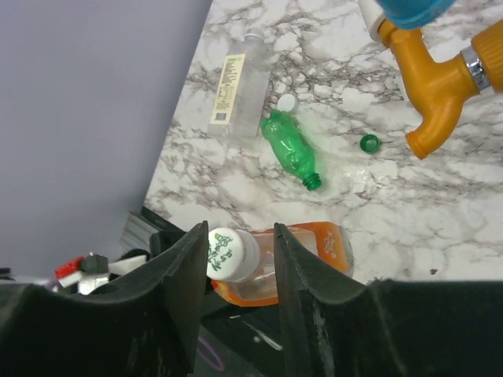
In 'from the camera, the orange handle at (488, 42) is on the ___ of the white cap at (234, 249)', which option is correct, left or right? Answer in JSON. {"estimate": "right"}
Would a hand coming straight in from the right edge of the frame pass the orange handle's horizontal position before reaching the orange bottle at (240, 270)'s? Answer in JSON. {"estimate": "yes"}
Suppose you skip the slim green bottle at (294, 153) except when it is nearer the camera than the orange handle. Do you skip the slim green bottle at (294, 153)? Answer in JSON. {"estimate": "yes"}
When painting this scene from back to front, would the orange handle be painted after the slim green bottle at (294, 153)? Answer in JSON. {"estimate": "yes"}
